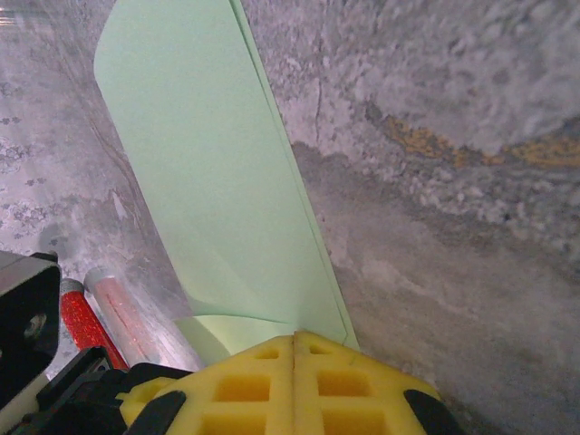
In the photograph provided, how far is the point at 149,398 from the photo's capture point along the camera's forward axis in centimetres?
13.6

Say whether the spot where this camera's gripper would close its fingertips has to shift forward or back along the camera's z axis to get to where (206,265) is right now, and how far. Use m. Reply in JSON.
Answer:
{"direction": "forward", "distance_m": 0.036}

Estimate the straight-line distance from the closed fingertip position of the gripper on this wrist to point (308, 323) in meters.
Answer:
0.010

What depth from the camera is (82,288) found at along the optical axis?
55.9 centimetres

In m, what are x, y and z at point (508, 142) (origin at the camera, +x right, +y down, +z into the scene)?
(0.026, -0.009, 0.042)

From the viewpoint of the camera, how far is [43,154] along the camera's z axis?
1.415 ft

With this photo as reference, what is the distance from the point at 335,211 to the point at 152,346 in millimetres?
252

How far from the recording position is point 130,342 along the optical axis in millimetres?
365

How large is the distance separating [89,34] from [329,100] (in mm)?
140

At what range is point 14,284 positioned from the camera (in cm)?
10.8

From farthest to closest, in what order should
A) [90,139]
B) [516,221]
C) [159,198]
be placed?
[90,139] > [159,198] > [516,221]

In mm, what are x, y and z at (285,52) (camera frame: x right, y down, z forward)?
(-1, -31, 66)

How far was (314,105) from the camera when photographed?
0.064 metres

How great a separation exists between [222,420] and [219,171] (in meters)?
0.062

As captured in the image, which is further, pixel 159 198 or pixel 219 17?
pixel 159 198

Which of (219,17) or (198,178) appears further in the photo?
(198,178)

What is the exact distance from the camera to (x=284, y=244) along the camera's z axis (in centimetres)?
8.6

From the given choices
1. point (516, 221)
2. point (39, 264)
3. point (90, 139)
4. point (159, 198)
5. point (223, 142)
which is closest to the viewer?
point (516, 221)

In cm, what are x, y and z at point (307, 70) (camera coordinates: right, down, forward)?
(0.3, -2.6, 6.3)

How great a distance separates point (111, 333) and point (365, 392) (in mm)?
502

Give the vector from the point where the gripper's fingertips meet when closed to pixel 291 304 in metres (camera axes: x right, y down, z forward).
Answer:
(-0.001, -0.013, -0.001)

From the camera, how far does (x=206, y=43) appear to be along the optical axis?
8.4 centimetres

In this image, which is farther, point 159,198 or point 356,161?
point 159,198

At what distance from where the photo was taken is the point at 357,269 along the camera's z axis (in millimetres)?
69

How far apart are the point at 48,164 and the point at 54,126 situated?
6.18 inches

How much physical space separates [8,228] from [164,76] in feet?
2.231

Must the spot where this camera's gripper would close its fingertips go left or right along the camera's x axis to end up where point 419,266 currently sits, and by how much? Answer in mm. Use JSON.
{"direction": "right", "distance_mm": 20}
